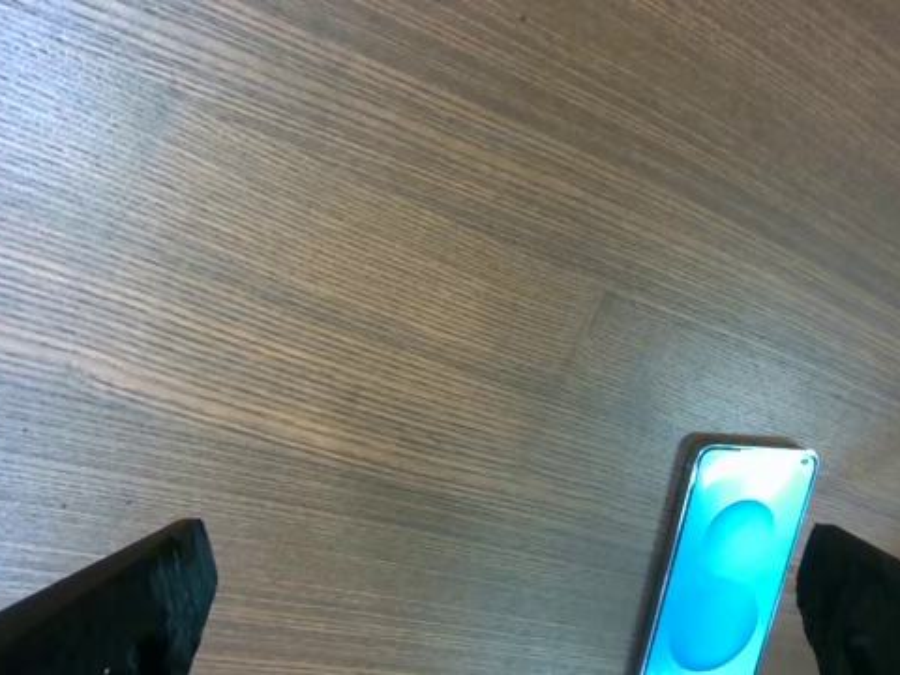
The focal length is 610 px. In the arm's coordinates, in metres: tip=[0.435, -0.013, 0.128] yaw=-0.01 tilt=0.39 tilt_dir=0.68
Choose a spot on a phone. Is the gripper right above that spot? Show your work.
Phone: at (747, 488)
Where the gripper would land: (397, 352)
Gap right in the image ≈ 0.161 m
Gap up in the image ≈ -0.073 m
Image right, in the arm's axes = (cos(yaw), sin(yaw)) = (cos(-0.01), sin(-0.01)) = (1.000, -0.010)
Image up, in the arm's axes = (-sin(yaw), cos(yaw)) = (0.010, 1.000)
Move = gap right × image right + gap up × image up = 0.161 × (1.000, -0.010) + (-0.073) × (0.010, 1.000) = (0.160, -0.075) m
Goal = tip + move = (0.435, -0.013) + (0.160, -0.075) = (0.595, -0.088) m
Length of the move = √(0.160² + (-0.075)²) = 0.177 m
Lined up (within 0.02 m)? 0.177 ≥ 0.02, so no
